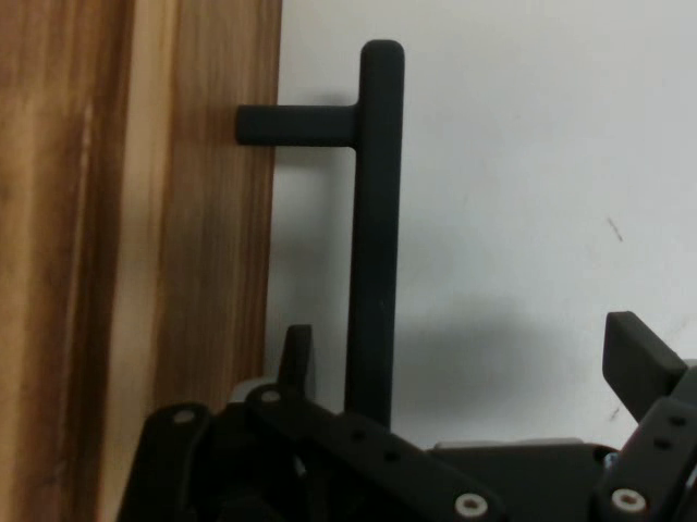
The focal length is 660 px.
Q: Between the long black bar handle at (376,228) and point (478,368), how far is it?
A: Approximately 9 centimetres
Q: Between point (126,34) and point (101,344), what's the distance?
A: Approximately 8 centimetres
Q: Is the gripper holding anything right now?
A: It does not seem to be gripping anything; its jaws are open with the black handle between them.
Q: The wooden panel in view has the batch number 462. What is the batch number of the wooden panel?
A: 462
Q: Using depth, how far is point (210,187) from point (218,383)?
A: Approximately 6 centimetres
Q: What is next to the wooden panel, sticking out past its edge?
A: A black bar handle
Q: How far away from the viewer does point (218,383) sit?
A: Approximately 21 centimetres
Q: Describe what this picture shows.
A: A black bar handle on a piece of striped brown wood, with a pale surface behind it and open black gripper jaws at the bottom.
